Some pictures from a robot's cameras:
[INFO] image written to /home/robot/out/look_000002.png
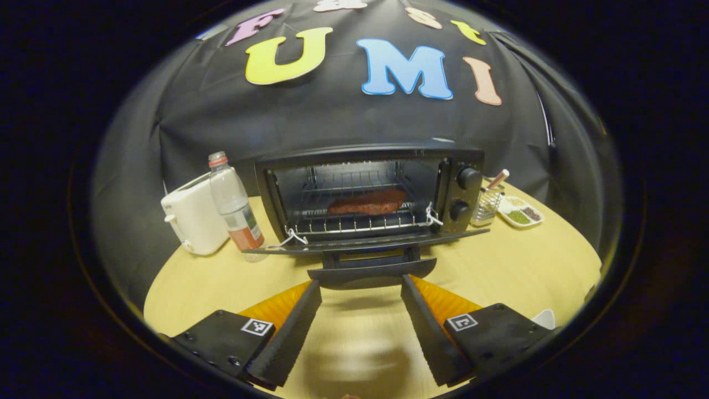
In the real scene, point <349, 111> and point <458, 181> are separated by 18.2 inches, point to point.
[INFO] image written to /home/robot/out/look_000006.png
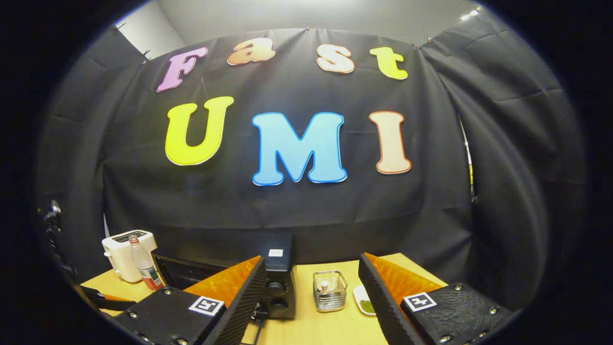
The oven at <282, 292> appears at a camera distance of 11.0 inches.
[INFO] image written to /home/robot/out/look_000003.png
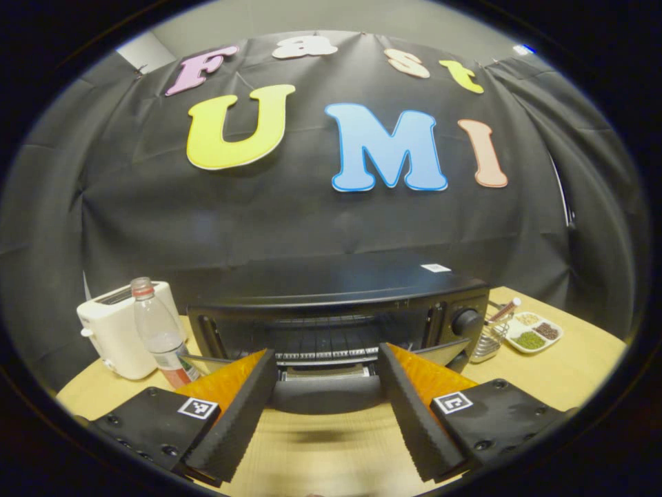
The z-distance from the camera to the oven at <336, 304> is 8.0 inches.
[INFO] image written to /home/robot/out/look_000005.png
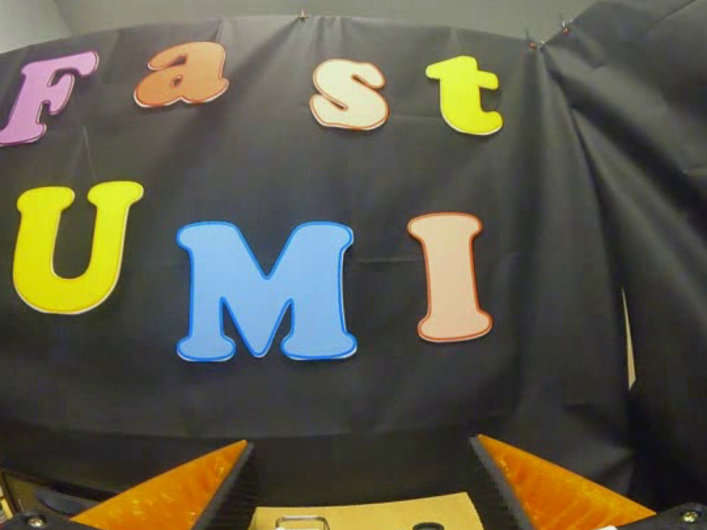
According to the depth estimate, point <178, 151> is 33.2 inches from the camera.
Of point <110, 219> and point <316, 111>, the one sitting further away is point <316, 111>.
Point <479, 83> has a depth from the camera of 39.2 inches.
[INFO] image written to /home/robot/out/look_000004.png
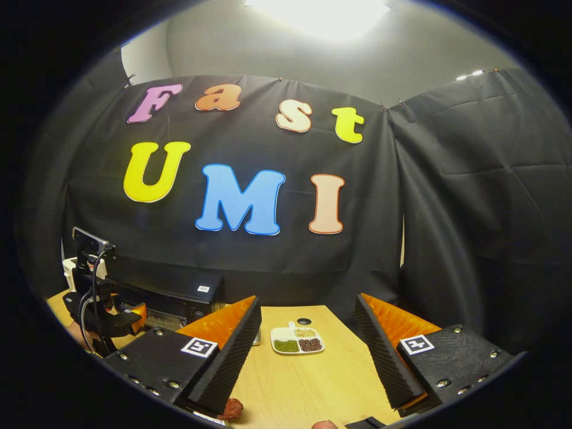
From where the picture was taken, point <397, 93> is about 40.3 inches away.
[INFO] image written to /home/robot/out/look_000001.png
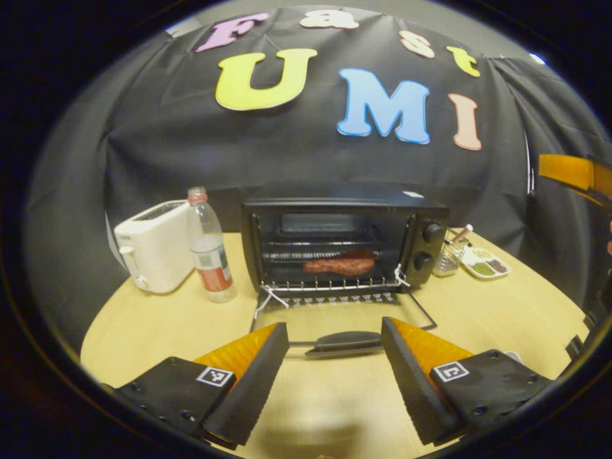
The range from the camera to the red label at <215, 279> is 13.4 inches.
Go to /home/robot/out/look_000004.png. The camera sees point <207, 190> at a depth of 29.1 inches.
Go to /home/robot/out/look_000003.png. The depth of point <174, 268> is 20.2 inches.
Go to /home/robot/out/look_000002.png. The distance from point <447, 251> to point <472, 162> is 6.9 inches.
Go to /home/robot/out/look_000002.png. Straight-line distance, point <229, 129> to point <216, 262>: 20.3 inches.
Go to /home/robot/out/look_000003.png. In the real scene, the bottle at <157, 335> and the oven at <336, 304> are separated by 9.3 inches, point to point.
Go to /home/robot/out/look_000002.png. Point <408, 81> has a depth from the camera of 18.0 inches.
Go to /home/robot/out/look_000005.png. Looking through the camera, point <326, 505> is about 27.5 inches away.
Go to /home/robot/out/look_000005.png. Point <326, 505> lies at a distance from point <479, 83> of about 47.2 inches.
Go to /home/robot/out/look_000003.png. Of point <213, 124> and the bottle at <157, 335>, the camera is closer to the bottle at <157, 335>.
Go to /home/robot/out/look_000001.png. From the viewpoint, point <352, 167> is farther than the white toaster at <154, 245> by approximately 11.9 inches.
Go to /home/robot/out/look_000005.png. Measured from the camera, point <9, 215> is 29.1 inches away.
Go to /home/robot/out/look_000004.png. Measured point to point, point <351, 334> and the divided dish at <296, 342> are 7.4 inches apart.
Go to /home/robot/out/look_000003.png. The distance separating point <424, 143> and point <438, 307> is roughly 23.1 inches.
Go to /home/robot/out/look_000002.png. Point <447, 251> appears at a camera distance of 10.5 inches.
